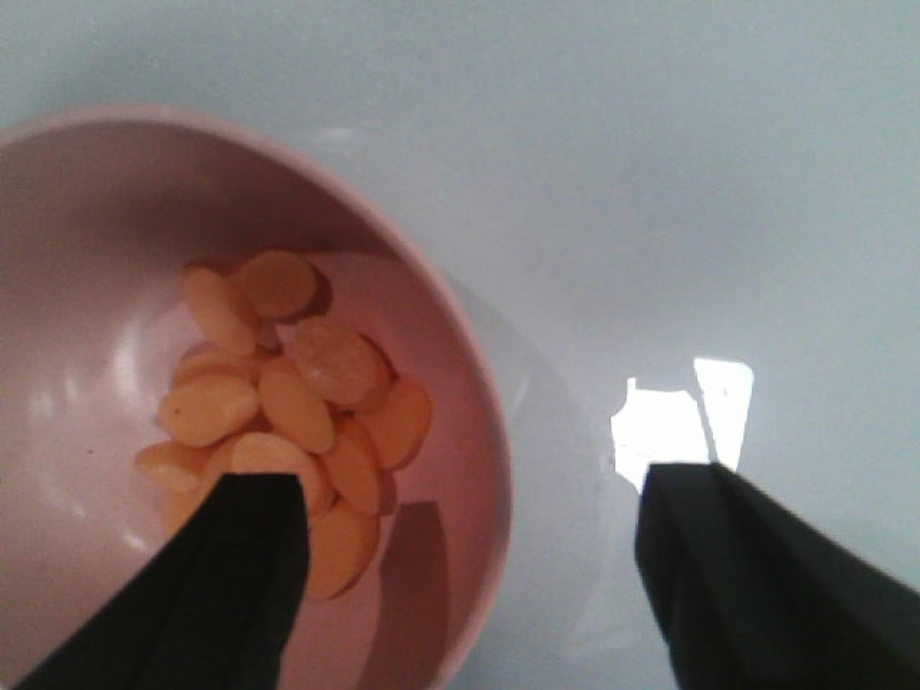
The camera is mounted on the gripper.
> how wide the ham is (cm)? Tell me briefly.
Just about 1.3 cm.
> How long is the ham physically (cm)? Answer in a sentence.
It measures roughly 2.5 cm.
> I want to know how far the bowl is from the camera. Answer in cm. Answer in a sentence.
The bowl sits about 16.9 cm away.
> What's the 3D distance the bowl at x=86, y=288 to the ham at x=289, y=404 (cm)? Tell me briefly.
roughly 5.5 cm
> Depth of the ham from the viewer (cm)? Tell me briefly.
18.0 cm from the camera.
